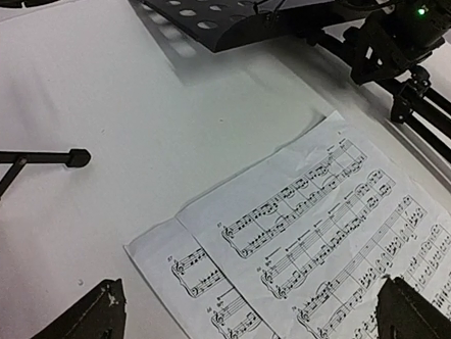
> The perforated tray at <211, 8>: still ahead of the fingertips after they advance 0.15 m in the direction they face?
Yes.
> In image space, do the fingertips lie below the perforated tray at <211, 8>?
Yes.
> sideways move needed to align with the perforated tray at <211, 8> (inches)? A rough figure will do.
2 in left.
